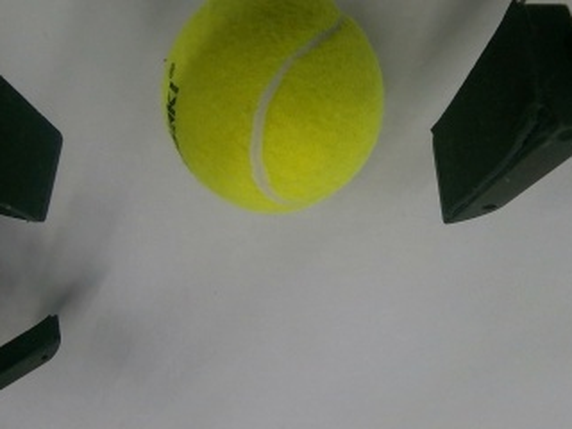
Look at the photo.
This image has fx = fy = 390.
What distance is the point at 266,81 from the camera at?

roughly 9.0 cm

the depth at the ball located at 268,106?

roughly 9.1 cm

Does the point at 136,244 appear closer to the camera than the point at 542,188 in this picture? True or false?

false

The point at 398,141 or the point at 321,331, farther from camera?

the point at 321,331

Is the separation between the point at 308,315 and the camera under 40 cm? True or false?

true

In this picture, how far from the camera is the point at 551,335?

roughly 15.9 cm

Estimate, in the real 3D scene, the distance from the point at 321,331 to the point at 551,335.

roughly 9.9 cm

